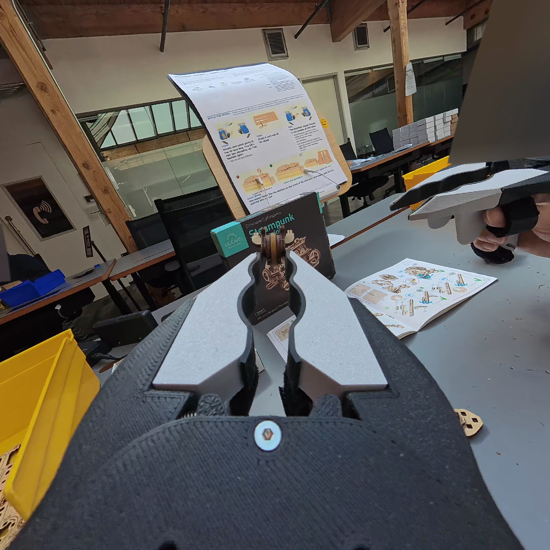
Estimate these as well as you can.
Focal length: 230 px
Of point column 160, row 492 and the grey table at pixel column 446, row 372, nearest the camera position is point column 160, row 492.
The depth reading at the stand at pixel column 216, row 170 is 50 cm.
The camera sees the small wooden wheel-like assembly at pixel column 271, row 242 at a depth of 14 cm.
